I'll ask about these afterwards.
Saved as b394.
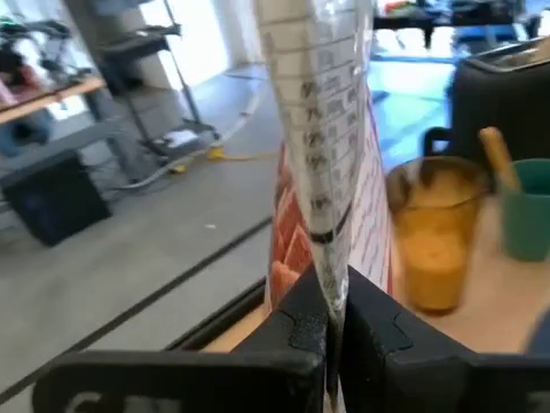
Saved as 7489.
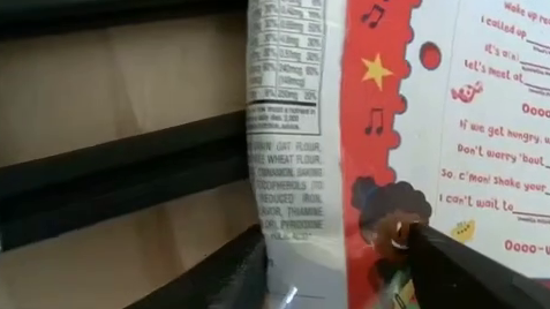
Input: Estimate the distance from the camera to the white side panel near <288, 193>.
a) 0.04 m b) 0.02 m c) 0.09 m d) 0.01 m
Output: c)
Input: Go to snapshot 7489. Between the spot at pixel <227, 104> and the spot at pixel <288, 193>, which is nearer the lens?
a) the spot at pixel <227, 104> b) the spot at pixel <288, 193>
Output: b)
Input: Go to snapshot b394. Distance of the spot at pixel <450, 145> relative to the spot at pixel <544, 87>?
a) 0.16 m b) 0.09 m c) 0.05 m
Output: a)
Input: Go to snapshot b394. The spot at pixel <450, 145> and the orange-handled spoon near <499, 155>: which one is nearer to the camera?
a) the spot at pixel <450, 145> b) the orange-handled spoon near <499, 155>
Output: b)
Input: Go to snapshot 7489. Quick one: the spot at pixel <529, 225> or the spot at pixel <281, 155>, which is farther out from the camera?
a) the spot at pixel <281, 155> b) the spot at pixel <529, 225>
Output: b)
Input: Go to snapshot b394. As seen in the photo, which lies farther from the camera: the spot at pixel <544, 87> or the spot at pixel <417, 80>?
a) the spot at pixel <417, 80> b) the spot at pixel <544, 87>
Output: a)
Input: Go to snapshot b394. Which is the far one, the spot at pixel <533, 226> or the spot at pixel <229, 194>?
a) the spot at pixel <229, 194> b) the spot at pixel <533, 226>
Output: a)
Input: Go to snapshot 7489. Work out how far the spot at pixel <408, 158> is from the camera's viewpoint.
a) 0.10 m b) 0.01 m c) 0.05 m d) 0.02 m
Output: a)
